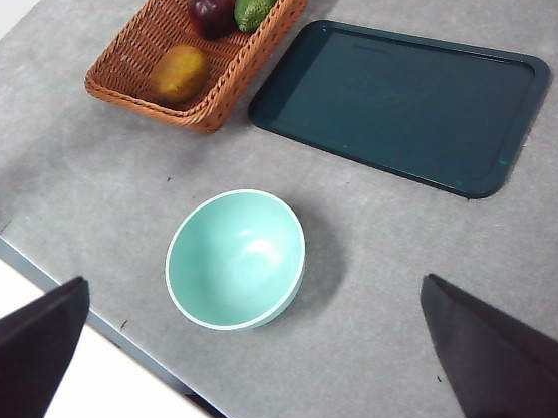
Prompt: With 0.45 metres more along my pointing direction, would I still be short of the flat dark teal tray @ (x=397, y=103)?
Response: No

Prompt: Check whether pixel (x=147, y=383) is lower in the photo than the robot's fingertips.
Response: Yes

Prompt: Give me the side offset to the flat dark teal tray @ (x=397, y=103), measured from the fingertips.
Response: Right by 14.3 centimetres

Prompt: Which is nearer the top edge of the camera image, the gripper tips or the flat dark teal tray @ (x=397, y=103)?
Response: The flat dark teal tray @ (x=397, y=103)

